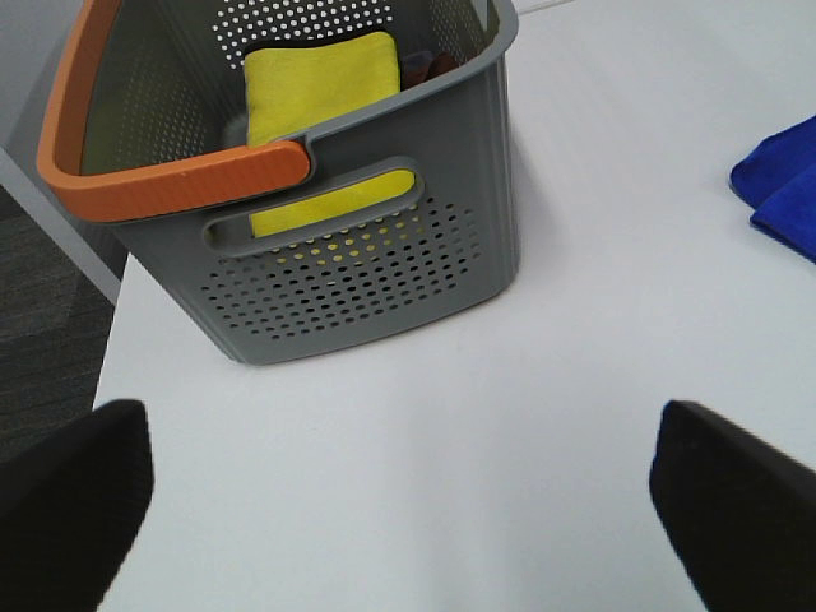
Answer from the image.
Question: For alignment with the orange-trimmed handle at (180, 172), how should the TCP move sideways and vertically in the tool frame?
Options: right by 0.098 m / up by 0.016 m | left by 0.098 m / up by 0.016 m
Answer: left by 0.098 m / up by 0.016 m

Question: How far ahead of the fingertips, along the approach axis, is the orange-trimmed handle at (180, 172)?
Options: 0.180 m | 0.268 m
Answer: 0.180 m

